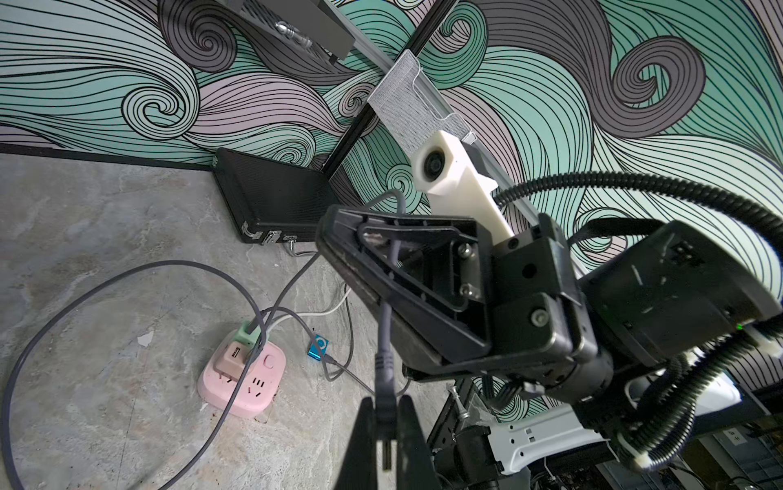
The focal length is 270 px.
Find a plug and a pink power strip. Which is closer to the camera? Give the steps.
Plug: at (229, 364), depth ≈ 34.6 cm
Pink power strip: at (265, 375), depth ≈ 40.3 cm
Depths: 34.6 < 40.3
Closer to the camera: plug
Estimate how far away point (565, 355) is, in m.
0.101
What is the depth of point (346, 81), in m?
0.714
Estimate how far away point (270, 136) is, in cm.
70.1
